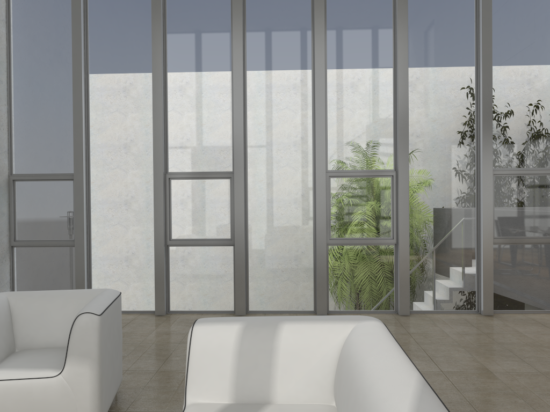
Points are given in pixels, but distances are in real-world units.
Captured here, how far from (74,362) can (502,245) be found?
460cm

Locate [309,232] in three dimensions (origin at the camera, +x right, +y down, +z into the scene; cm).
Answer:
(39, 30, 543)

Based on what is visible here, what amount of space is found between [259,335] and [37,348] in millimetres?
1634

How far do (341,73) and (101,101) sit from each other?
278 cm

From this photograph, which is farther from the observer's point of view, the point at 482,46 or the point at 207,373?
the point at 482,46

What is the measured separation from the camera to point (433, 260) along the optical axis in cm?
538

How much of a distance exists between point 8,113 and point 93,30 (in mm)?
1367

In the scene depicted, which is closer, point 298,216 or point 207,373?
point 207,373

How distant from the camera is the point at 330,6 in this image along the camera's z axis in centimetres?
539

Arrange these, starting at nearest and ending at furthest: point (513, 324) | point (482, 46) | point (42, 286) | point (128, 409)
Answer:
point (128, 409) < point (513, 324) < point (482, 46) < point (42, 286)

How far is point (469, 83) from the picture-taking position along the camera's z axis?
17.5 ft

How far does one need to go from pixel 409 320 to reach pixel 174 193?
294 cm

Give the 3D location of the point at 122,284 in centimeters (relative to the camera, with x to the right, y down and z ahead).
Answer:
(-177, 90, 552)

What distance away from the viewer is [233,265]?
5.46 metres

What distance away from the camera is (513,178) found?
5.33m

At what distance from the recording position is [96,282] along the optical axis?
18.1 ft

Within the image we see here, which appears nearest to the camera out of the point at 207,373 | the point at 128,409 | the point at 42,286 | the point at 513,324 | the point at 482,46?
the point at 207,373

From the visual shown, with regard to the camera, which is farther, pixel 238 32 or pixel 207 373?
pixel 238 32

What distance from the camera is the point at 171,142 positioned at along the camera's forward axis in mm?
5474

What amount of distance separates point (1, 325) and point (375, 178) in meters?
3.90

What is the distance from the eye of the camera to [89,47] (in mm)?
5499

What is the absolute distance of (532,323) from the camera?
16.0 feet

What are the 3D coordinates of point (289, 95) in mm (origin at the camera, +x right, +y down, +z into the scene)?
(162, -1255, 5416)
